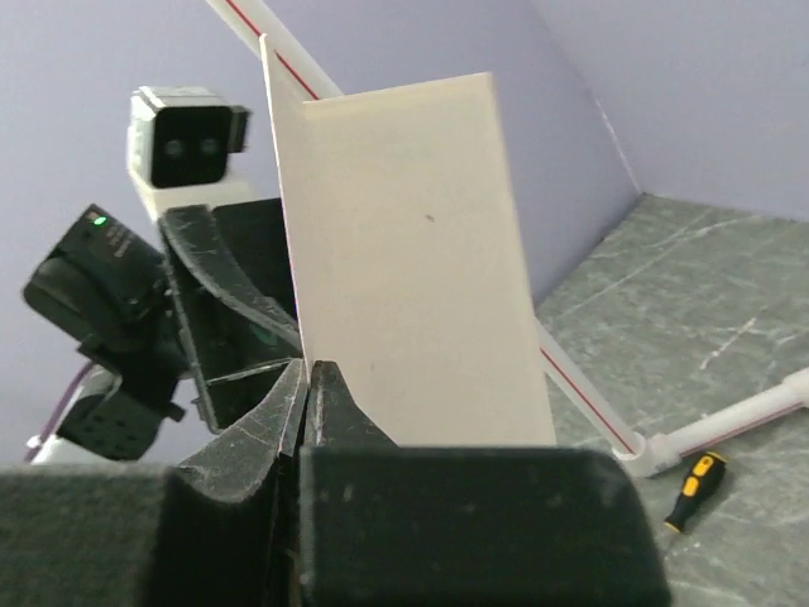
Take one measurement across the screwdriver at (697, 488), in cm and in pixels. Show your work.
True size ≈ 8.5 cm
Endpoints: (673, 531), (717, 454)
Size in pixels = √((717 − 673)² + (531 − 454)²) = 89 px
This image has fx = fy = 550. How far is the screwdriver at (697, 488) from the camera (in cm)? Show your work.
Depth = focal length × true size / size in pixels = 550 × 8.5 / 89 = 52.5 cm
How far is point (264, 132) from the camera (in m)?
0.708
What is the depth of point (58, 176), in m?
0.683
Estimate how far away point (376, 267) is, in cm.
18.2
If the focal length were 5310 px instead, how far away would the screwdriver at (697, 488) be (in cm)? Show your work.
Depth = focal length × true size / size in pixels = 5310 × 8.5 / 89 = 507.1 cm
